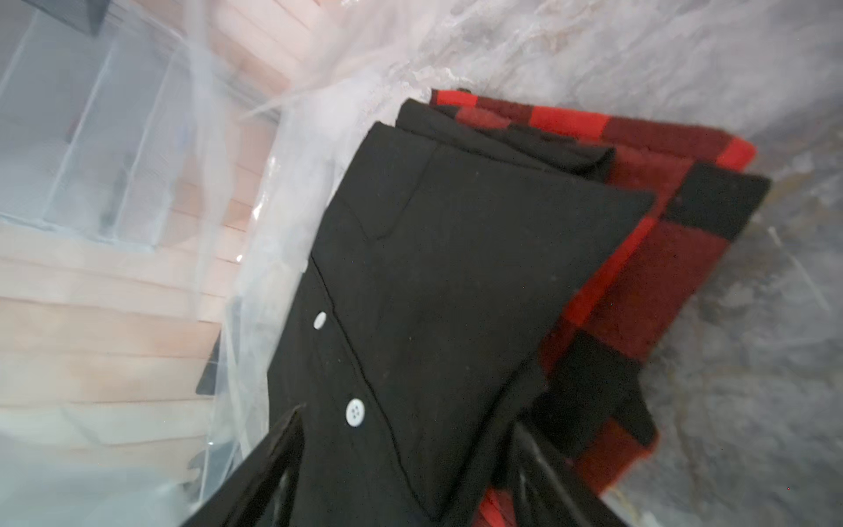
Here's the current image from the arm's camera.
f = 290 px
Gripper-to-plaid fabric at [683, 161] alignment offset, please. Roughly is fine.
3in right and 3in up, then it's aligned.
Lateral offset direction of the white button at [355, 410] relative to the TCP: left or right?
From what I can see, left.
